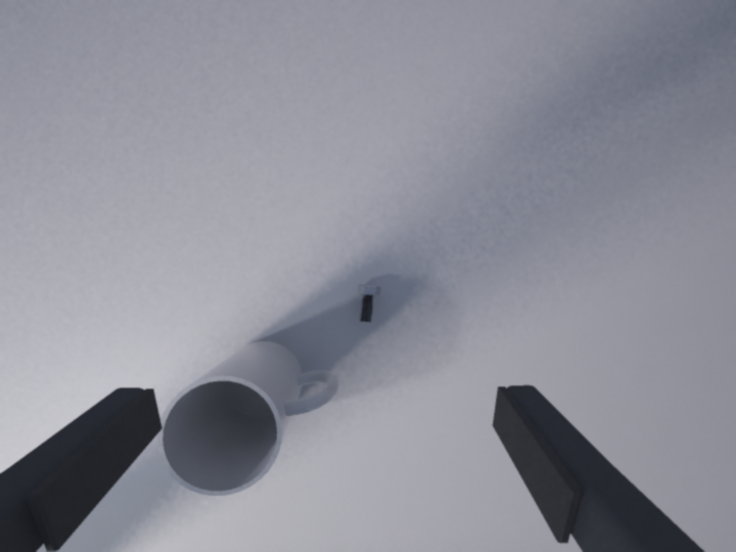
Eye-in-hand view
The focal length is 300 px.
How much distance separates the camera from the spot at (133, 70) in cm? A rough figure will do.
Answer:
27 cm
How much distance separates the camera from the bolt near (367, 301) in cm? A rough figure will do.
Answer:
28 cm
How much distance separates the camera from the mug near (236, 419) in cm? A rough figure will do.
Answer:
26 cm
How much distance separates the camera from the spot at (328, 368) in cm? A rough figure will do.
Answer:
29 cm
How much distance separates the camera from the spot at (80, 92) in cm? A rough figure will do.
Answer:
27 cm
